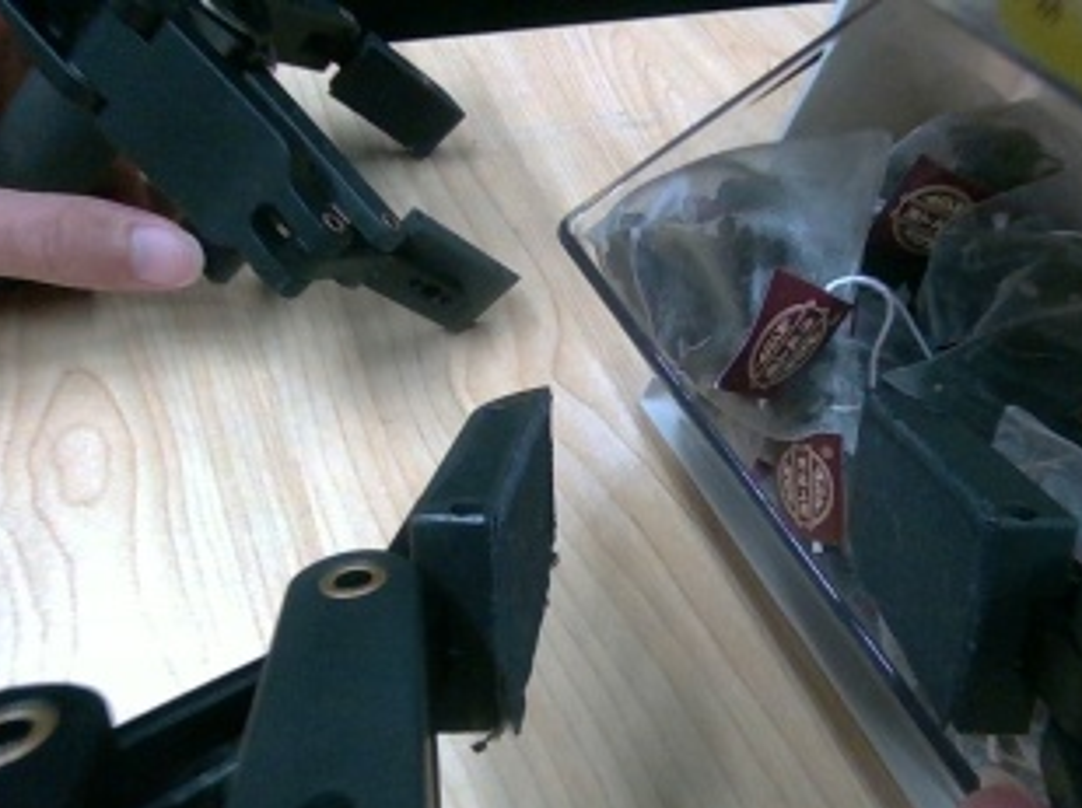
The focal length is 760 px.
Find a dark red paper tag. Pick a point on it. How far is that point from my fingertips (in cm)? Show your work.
Where the fingertips would meet: pixel (689, 463), depth ≈ 11.2 cm
Dark red paper tag: pixel (803, 313), depth ≈ 13.4 cm
Forward = object depth − fingertip depth = 13.4 − 11.2 = 2.2 cm
Right of the fingertips ≈ 2.2 cm
Down from the fingertips ≈ -2.5 cm
Straight-line distance = √(forward² + right² + down²) = √(2.2² + 2.2² + (-2.5)²) = 4.0 cm
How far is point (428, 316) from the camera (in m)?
0.211
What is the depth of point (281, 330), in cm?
21.9
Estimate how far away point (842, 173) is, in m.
0.143
